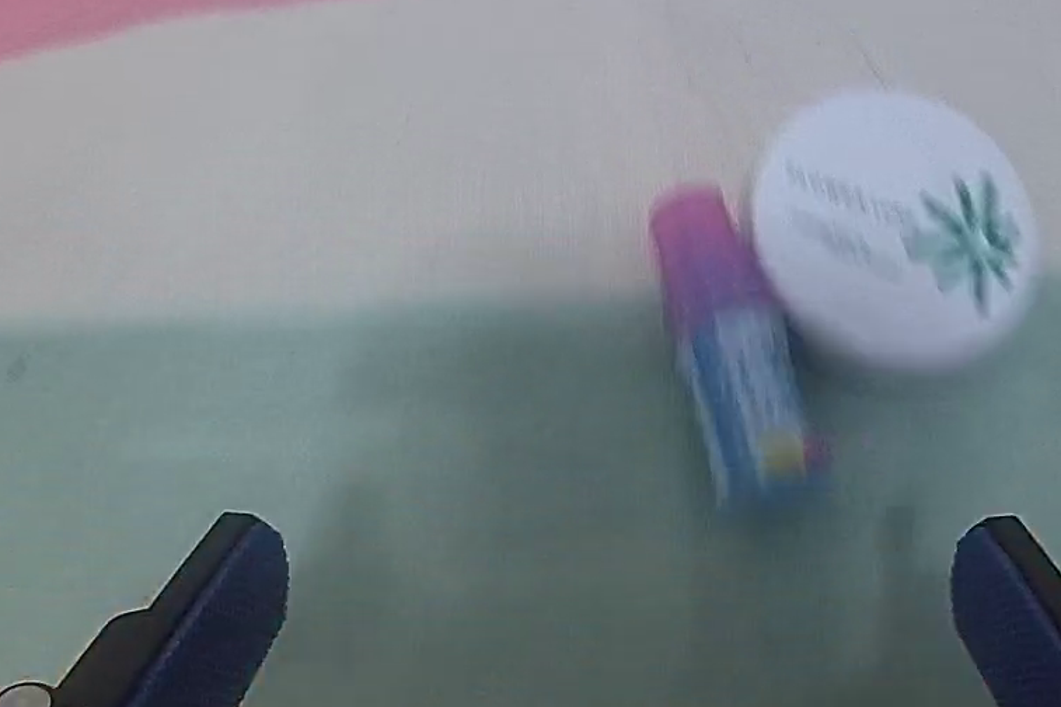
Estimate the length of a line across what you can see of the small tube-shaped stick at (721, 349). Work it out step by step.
Actual size ≈ 2.0 cm
Opposite edges: (676, 362), (790, 332)
Size in the image = √((790 - 676)² + (362 - 332)²) = 118 px
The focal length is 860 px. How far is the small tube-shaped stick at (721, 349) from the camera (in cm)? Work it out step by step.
Depth = focal length · actual size / size in the image = 860 · 2.0 / 118 = 14.6 cm
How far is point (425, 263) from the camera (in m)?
0.165
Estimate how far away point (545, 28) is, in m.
0.185
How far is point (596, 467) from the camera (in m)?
0.150
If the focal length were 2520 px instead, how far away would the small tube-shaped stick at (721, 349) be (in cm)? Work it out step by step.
Depth = focal length · actual size / size in the image = 2520 · 2.0 / 118 = 42.7 cm
